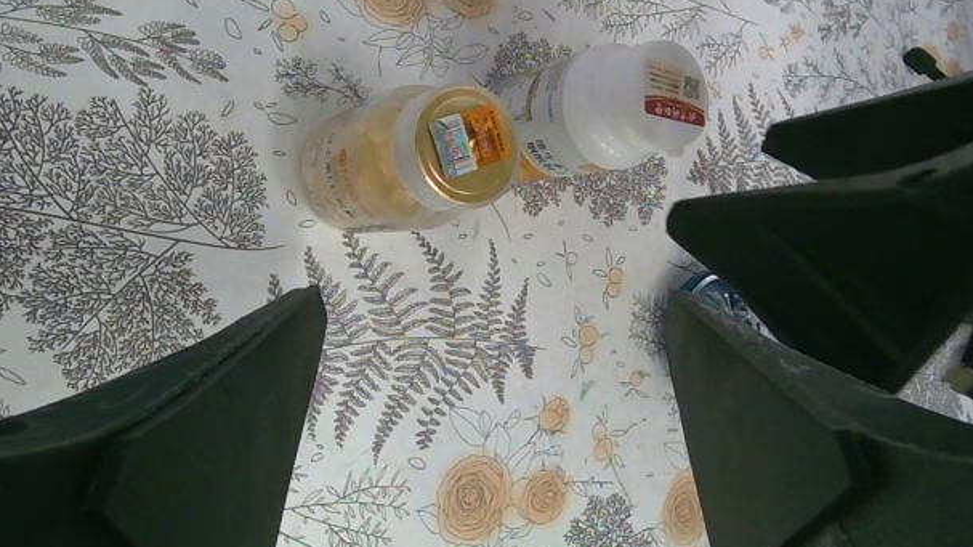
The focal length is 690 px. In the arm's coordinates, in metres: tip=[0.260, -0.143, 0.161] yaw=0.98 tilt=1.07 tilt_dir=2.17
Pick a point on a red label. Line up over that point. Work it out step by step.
Red label: pixel (670, 108)
Going straight down, the gripper lands at: (284, 290)
Gap right in the image: about 0.105 m
Gap up in the image: about 0.067 m
Image right, in the arm's axes = (cos(yaw), sin(yaw)) = (cos(0.98), sin(0.98)) = (0.557, 0.830)
Image up, in the arm's axes = (-sin(yaw), cos(yaw)) = (-0.830, 0.557)
Move = gap right * image right + gap up * image up = 0.105 * (0.557, 0.830) + 0.067 * (-0.830, 0.557) = (0.003, 0.124) m
New position = tip + move = (0.260, -0.143) + (0.003, 0.124) = (0.263, -0.019) m
Length of the move = sqrt(0.003^2 + 0.124^2) = 0.124 m
Lined up before the move (within 0.02 m)? 0.124 >= 0.02, so no
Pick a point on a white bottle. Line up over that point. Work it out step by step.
White bottle: pixel (609, 108)
Going straight down, the gripper lands at: (284, 290)
Gap right in the image: about 0.087 m
Gap up in the image: about 0.067 m
Image right, in the arm's axes = (cos(yaw), sin(yaw)) = (cos(0.98), sin(0.98)) = (0.557, 0.830)
Image up, in the arm's axes = (-sin(yaw), cos(yaw)) = (-0.830, 0.557)
Move = gap right * image right + gap up * image up = 0.087 * (0.557, 0.830) + 0.067 * (-0.830, 0.557) = (-0.007, 0.110) m
New position = tip + move = (0.260, -0.143) + (-0.007, 0.110) = (0.253, -0.033) m
Length of the move = sqrt((-0.007)^2 + 0.110^2) = 0.110 m
Lined up before the move (within 0.02 m)? 0.110 >= 0.02, so no
